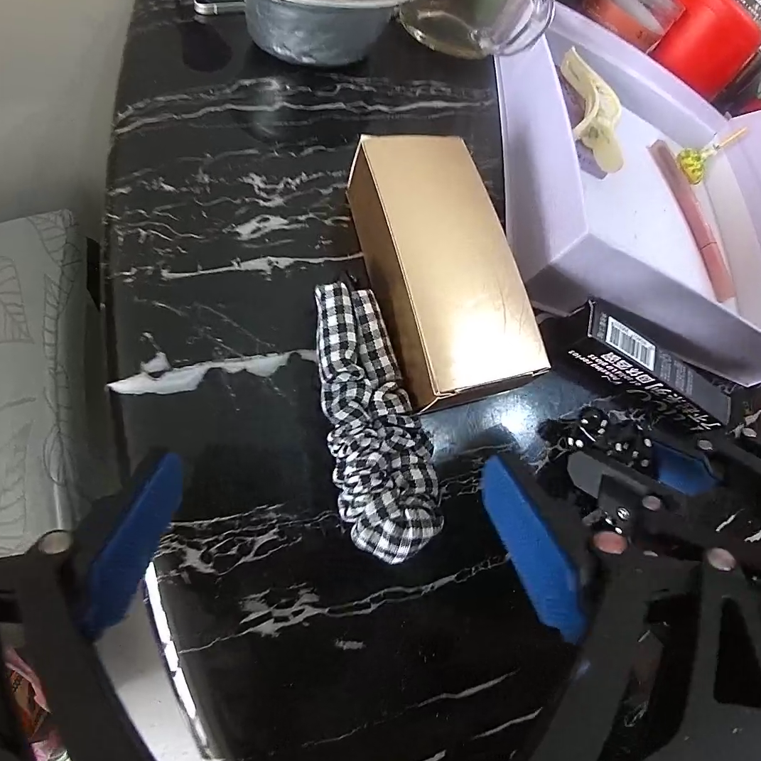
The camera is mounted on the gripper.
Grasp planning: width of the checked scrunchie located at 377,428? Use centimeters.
2.8 cm

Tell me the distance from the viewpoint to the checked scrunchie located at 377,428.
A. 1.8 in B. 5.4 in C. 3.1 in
B.

